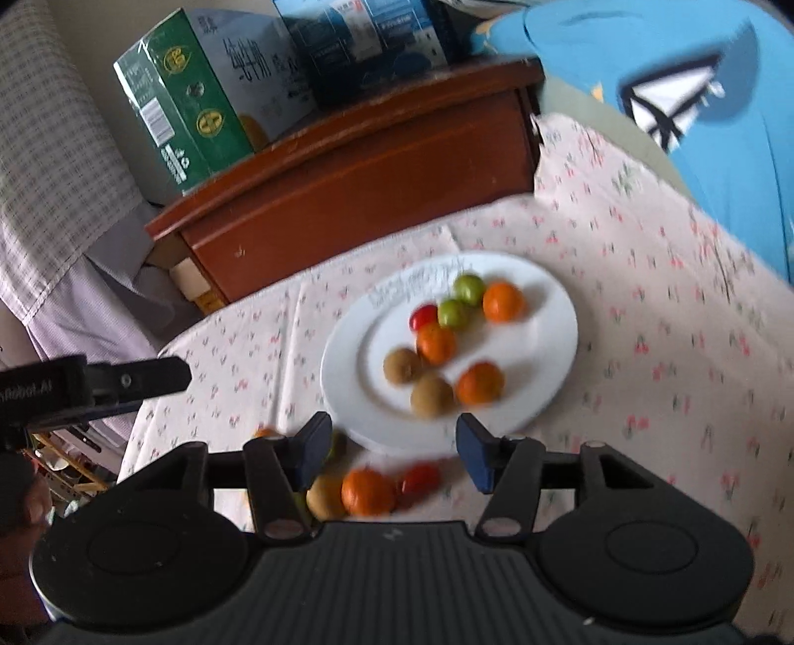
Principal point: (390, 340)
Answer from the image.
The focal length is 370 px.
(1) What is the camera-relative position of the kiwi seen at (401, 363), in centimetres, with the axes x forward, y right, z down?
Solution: [26.0, 0.7, 2.1]
